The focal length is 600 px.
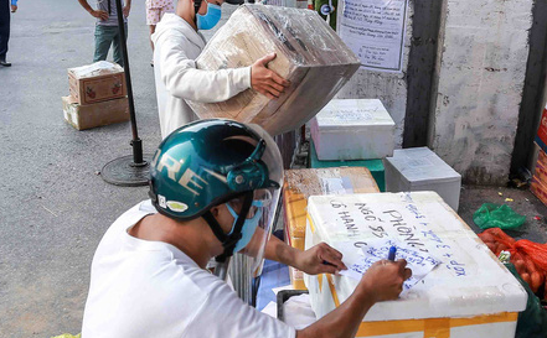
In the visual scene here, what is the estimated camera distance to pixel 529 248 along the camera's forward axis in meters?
3.97

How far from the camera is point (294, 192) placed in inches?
132

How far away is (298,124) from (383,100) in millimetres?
2780

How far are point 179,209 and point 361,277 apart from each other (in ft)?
1.78

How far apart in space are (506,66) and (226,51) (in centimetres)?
334

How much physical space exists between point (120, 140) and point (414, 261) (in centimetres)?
535

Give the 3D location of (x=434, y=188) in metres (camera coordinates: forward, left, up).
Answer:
(4.61, -1.25, -0.14)

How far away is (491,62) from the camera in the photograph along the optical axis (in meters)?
5.23

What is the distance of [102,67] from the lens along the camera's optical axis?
23.0 ft

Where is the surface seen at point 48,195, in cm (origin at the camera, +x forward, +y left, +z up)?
(542, 198, -22)

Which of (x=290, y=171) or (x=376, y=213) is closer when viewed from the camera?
(x=376, y=213)

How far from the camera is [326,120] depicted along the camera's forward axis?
4222 millimetres

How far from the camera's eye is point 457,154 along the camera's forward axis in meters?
5.61

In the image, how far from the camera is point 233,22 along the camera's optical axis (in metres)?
2.80

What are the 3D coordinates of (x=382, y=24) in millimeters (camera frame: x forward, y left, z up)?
(5334, -996, 1325)

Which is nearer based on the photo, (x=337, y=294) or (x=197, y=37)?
(x=337, y=294)

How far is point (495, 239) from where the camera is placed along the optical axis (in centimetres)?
414

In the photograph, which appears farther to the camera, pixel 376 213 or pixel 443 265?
pixel 376 213

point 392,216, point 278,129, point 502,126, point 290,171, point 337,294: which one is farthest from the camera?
point 502,126

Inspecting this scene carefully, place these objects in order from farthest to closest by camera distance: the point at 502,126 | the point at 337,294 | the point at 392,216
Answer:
1. the point at 502,126
2. the point at 392,216
3. the point at 337,294

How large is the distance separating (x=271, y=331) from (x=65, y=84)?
7940 mm

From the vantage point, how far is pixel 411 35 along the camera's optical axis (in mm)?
5361

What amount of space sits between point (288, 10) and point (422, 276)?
5.26 feet
